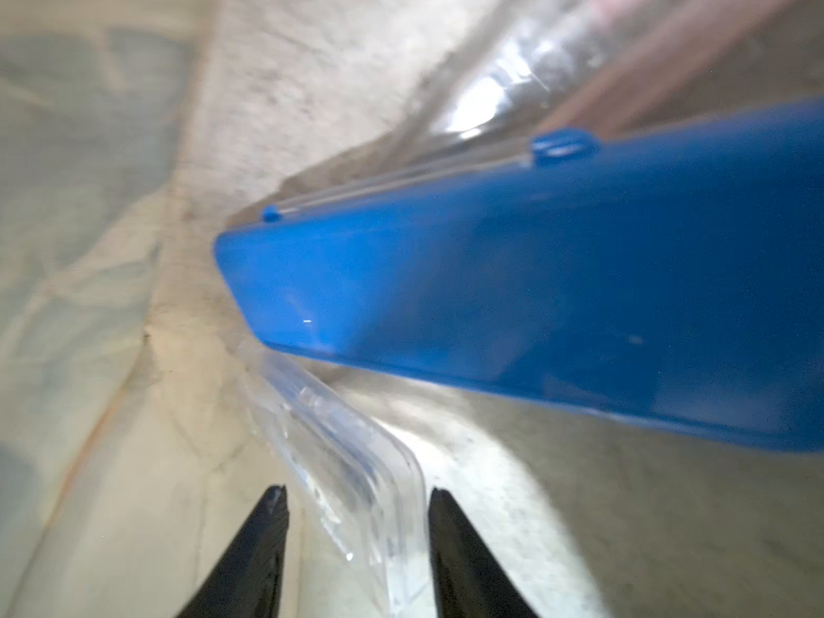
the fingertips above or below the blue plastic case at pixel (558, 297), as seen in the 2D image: below
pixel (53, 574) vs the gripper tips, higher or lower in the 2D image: lower
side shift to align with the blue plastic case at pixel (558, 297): right: 4 cm
